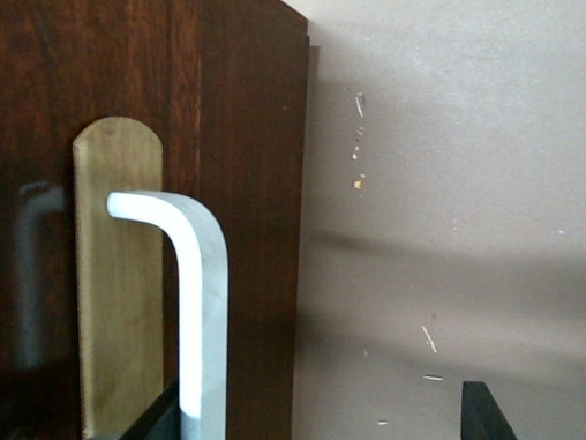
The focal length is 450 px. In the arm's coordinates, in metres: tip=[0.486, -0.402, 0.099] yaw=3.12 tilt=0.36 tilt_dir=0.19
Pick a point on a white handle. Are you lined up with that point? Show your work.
White handle: pixel (180, 216)
Where the gripper would land: (405, 299)
Offset right in the picture ≈ -0.027 m
Offset up in the picture ≈ 0.069 m
Picture right, in the arm's axes = (cos(yaw), sin(yaw)) = (cos(3.12), sin(3.12)) = (-1.000, 0.022)
Picture up, in the arm's axes = (-sin(yaw), cos(yaw)) = (-0.022, -1.000)
Move = offset right · picture right + offset up · picture up = -0.027 · (-1.000, 0.022) + 0.069 · (-0.022, -1.000) = (0.025, -0.070) m
Target = tip + move = (0.486, -0.402) + (0.025, -0.070) = (0.511, -0.472) m
Distance to move = √(0.025² + (-0.070)²) = 0.074 m
Lined up (within 0.02 m)? 0.074 ≥ 0.02, so no
